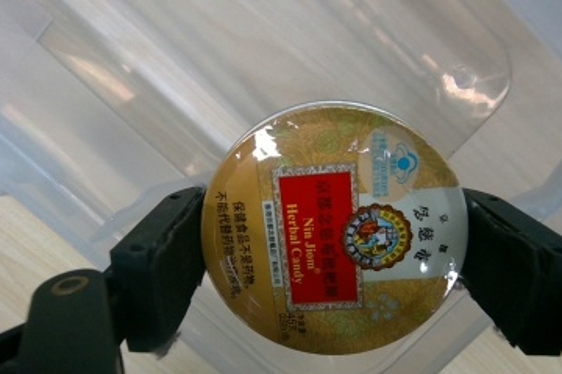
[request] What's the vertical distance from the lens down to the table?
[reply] About 19.5cm.
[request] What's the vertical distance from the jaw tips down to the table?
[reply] About 8.5cm.
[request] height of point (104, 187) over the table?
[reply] About 0.0cm.
